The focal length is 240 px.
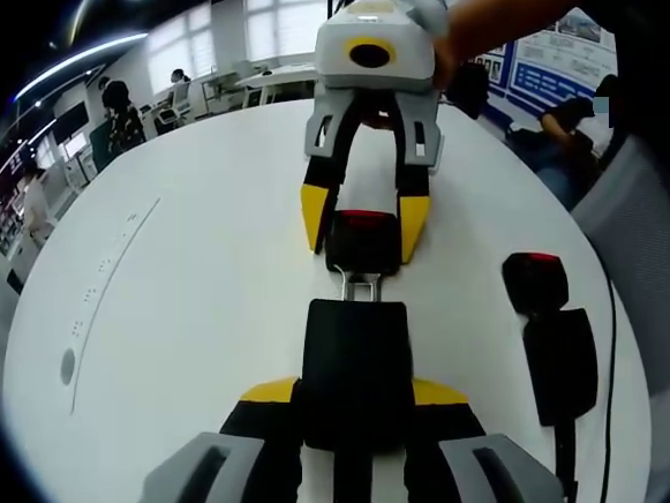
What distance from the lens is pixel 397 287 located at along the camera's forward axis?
6.35 inches

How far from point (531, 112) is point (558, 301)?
2148mm

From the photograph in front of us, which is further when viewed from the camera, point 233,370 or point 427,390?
point 233,370

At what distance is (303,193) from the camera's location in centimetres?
17.1

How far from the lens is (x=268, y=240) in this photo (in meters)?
0.20

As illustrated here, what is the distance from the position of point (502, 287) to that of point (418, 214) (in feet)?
0.29

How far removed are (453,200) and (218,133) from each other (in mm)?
482

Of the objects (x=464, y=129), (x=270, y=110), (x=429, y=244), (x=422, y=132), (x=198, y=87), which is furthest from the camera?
(x=198, y=87)

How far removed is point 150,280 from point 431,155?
0.846 ft

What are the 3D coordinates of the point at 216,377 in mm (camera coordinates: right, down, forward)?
(-75, 77, 124)

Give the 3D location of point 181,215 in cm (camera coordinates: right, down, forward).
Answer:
(-17.9, -4.4, 24.2)

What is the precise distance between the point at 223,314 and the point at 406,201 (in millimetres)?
148

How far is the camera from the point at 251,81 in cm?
145.8

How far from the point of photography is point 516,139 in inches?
33.14

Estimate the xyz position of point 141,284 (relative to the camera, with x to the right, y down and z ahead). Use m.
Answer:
(-0.187, 0.027, 0.178)

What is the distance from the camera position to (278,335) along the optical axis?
143 mm

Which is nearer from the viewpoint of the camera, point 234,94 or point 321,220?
point 321,220

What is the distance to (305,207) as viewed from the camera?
0.17 meters

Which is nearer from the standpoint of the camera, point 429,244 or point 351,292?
point 351,292

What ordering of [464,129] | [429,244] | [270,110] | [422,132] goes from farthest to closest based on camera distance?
1. [270,110]
2. [464,129]
3. [429,244]
4. [422,132]

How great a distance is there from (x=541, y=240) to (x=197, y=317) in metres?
0.32

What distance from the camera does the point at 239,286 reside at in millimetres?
170

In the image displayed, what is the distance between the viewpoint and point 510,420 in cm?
9.0
